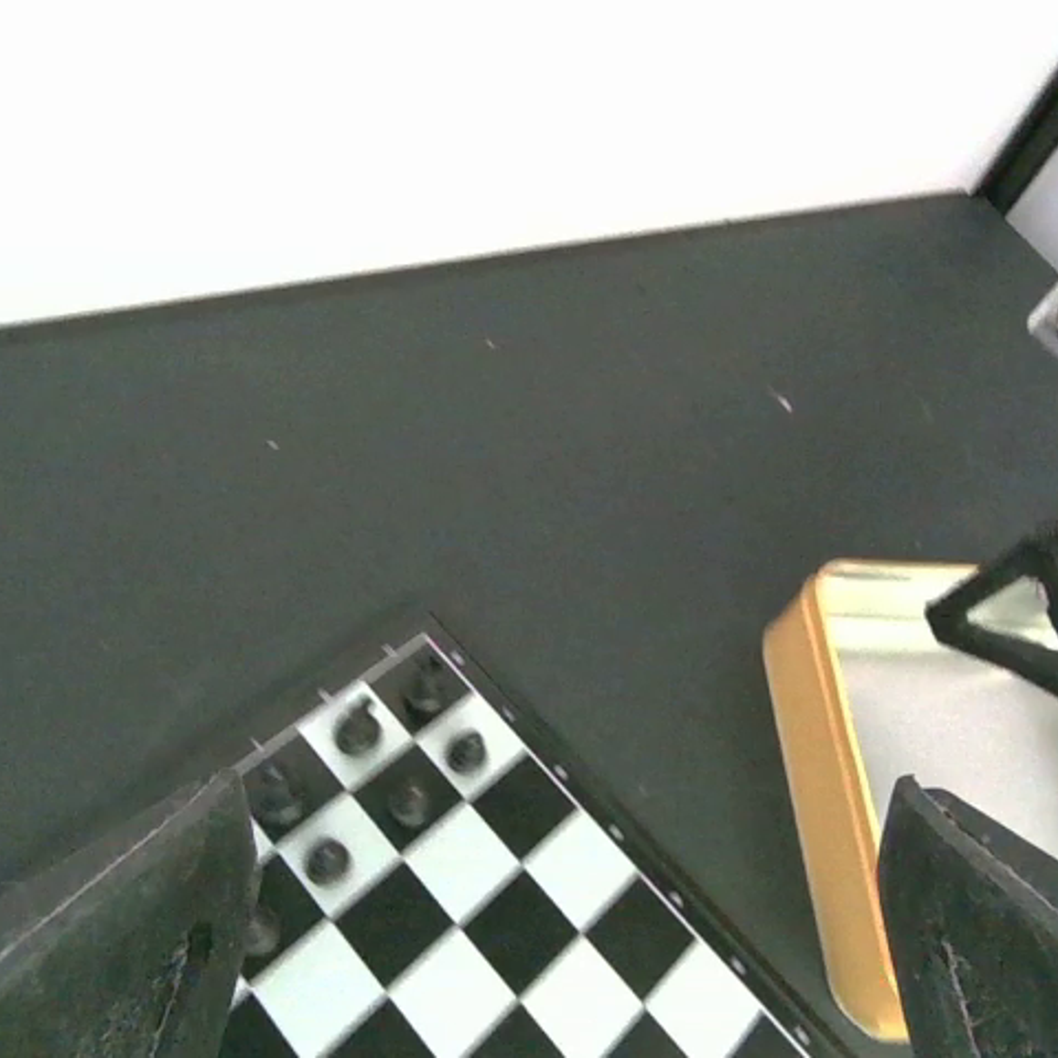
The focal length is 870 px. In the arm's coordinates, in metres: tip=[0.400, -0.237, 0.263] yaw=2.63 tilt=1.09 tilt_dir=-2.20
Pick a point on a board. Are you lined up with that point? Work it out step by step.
Board: pixel (521, 882)
Spot straight below the gripper: (415, 1048)
Error right in the image ≈ 0.032 m
Error up in the image ≈ 0.053 m
Image right, in the arm's axes = (cos(yaw), sin(yaw)) = (cos(2.63), sin(2.63)) = (-0.872, 0.490)
Image up, in the arm's axes = (-sin(yaw), cos(yaw)) = (-0.490, -0.872)
Move = error right · image right + error up · image up = 0.032 · (-0.872, 0.490) + 0.053 · (-0.490, -0.872) = (-0.054, -0.031) m
Goal = tip + move = (0.400, -0.237) + (-0.054, -0.031) = (0.346, -0.268) m
Distance to move = √((-0.054)² + (-0.031)²) = 0.062 m
Lined up (within 0.02 m)? 0.062 ≥ 0.02, so no
